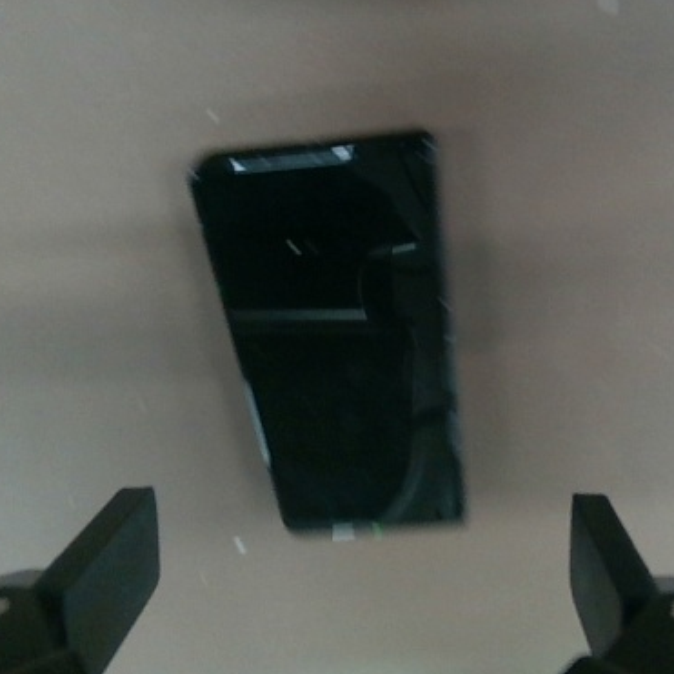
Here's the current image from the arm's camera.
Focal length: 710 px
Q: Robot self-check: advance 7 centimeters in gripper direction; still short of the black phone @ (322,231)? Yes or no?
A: no
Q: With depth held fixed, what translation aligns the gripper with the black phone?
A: 1.7 centimeters left / 6.1 centimeters up
